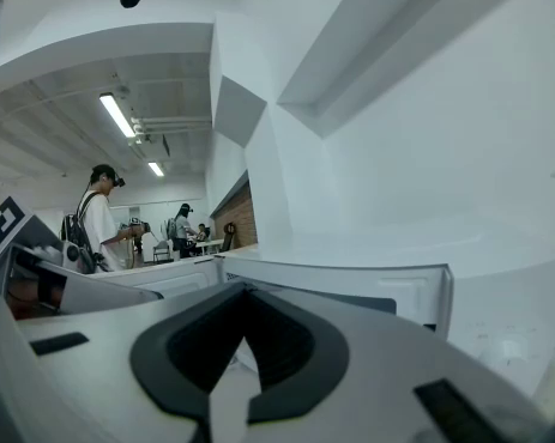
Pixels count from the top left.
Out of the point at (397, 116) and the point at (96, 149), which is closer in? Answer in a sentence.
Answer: I'd say the point at (397, 116).
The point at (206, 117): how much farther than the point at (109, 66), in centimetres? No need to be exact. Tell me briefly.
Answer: By about 130 centimeters.
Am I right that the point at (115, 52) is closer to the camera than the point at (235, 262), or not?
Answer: No
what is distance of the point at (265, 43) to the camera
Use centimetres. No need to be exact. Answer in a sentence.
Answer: The camera is 50 centimeters from the point at (265, 43).
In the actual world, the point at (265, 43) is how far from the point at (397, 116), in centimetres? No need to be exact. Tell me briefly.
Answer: About 56 centimeters.
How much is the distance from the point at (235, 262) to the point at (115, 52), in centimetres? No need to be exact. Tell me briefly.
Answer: Close to 130 centimeters.
